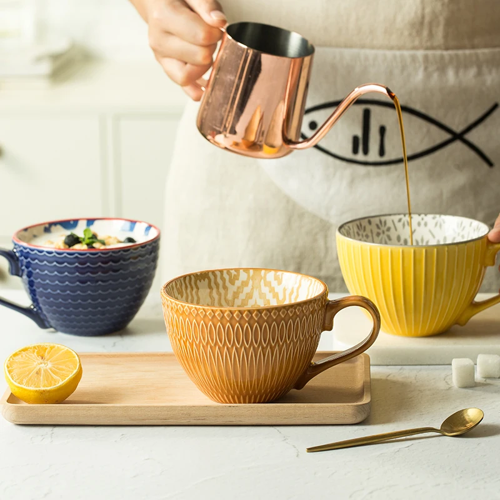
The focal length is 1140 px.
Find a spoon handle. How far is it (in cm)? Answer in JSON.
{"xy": [372, 439], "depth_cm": 78.3}
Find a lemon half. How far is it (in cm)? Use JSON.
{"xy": [43, 373], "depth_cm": 83.4}
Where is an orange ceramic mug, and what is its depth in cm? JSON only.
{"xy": [253, 330], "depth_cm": 78.6}
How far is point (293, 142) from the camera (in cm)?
104.2
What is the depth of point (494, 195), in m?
1.211
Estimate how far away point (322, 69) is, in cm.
118.2
